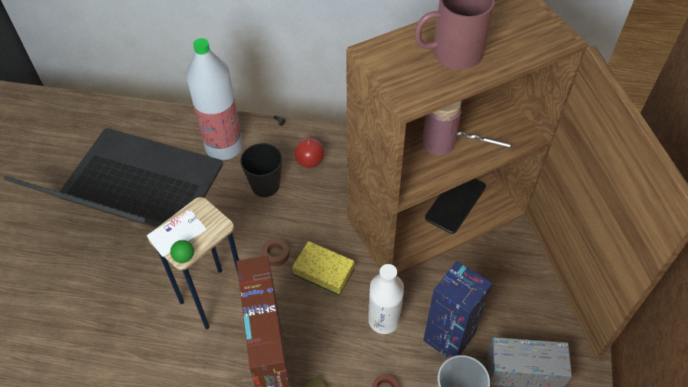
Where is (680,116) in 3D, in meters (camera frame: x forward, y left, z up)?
(1.242, -0.593, 0.136)

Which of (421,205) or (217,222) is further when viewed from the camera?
(421,205)

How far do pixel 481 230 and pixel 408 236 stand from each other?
6.05 inches

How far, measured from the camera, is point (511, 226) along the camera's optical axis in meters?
1.49

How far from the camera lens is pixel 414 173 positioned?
1267 mm

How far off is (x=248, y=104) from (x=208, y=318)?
0.86 m

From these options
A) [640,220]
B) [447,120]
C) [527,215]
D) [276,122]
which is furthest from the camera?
[276,122]

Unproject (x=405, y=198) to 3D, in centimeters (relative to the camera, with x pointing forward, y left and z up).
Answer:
(123.6, -10.7, -0.9)

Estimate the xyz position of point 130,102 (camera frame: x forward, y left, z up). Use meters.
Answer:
(1.707, 0.518, 0.220)

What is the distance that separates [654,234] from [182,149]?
101.4 cm

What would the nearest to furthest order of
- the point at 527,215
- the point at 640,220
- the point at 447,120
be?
the point at 640,220 → the point at 447,120 → the point at 527,215

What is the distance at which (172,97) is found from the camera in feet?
6.88

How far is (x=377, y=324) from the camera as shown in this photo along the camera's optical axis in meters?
1.32

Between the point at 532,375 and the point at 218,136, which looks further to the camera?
the point at 218,136

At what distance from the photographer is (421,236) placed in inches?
57.76

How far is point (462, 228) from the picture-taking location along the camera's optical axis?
4.851ft

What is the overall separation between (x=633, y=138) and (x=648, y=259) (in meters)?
0.19

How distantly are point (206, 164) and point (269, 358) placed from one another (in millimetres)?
667

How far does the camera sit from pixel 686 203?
94.9 centimetres

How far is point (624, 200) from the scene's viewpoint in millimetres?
1101

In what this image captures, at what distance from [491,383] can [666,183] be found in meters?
0.50

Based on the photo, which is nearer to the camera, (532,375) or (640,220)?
(640,220)

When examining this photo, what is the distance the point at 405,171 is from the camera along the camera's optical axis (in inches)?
50.01
